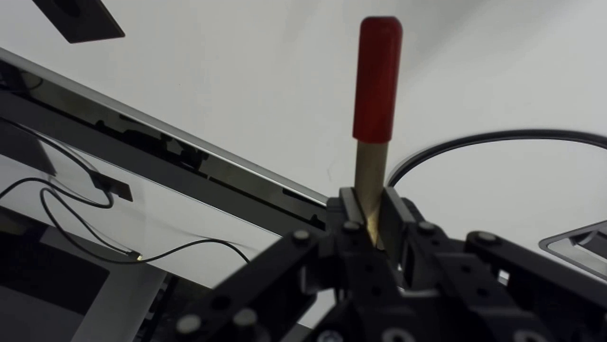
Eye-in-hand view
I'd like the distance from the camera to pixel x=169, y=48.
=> about 12.5 inches
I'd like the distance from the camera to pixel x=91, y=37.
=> about 13.1 inches
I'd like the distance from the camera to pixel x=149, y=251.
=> about 36.9 inches
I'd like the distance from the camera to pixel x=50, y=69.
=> about 15.4 inches
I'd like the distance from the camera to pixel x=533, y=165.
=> about 12.1 inches
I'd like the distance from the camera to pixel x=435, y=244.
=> about 4.6 inches
